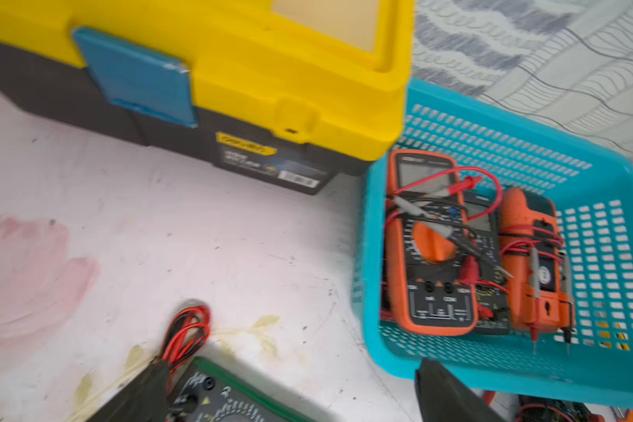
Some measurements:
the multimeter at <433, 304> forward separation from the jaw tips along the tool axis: 116 mm.
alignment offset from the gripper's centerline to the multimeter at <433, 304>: Right: 122 mm and down: 72 mm.
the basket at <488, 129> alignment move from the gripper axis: Right: 216 mm and up: 48 mm.
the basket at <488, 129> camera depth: 293 mm.
